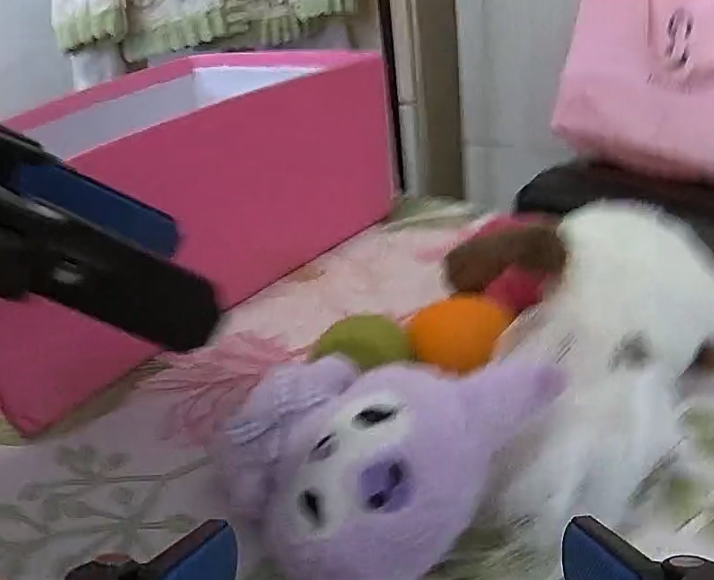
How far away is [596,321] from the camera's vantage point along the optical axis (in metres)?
0.221

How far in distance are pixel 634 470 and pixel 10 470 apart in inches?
9.55

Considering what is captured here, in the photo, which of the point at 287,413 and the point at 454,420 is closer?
the point at 454,420

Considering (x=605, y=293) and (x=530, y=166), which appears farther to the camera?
(x=530, y=166)

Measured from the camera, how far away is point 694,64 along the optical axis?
718 millimetres

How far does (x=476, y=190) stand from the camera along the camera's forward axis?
3.769ft

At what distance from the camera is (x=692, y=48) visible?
2.354 ft

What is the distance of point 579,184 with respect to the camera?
82.9cm

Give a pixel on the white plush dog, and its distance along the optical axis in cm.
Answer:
(636, 321), 21.9 cm

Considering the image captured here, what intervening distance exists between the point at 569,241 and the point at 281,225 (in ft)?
0.573

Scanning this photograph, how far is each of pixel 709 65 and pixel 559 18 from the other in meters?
0.278

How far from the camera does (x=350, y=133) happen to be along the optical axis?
0.386 metres

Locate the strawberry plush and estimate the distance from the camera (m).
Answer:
(515,287), 0.247 m

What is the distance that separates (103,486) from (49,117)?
0.304m

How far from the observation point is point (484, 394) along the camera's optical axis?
17.7cm

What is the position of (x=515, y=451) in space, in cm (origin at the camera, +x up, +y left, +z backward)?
(-4.3, -4.3, -17.0)

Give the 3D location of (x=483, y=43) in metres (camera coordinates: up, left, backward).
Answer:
(0.409, -0.199, -1.013)

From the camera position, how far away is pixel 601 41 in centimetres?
79.9

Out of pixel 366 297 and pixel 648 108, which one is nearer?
pixel 366 297
